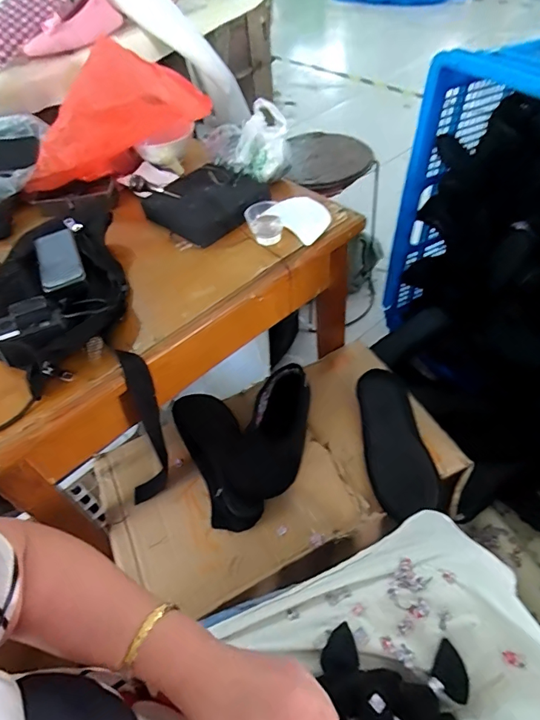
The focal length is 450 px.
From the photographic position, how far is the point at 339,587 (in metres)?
0.47

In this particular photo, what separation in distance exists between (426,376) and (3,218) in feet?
2.86

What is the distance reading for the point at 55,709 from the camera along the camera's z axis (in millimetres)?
239

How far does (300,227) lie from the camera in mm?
640

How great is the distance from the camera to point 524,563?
0.82 metres

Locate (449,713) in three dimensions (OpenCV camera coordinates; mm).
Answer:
(165, 324, 409)

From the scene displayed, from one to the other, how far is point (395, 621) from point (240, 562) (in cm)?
27.0

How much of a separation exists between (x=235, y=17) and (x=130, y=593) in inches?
47.24

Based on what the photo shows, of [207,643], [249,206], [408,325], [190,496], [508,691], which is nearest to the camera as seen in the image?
[207,643]

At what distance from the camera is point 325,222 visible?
66.4cm

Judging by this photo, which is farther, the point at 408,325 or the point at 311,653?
the point at 408,325

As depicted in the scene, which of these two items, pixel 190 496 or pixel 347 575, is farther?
pixel 190 496

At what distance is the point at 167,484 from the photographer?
0.72 m

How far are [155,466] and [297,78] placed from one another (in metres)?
2.35

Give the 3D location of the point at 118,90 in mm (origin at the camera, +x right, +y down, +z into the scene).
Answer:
(-227, -405, 668)

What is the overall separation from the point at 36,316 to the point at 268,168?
1.390 ft

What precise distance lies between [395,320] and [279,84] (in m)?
1.73

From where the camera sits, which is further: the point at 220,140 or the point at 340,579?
the point at 220,140

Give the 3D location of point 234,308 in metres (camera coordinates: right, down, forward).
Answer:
(-0.047, -0.068, 0.588)

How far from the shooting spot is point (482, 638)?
16.56 inches

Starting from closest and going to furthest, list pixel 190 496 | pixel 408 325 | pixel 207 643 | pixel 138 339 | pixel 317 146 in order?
pixel 207 643 < pixel 138 339 < pixel 190 496 < pixel 408 325 < pixel 317 146

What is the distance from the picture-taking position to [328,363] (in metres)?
0.85

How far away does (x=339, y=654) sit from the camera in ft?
1.37
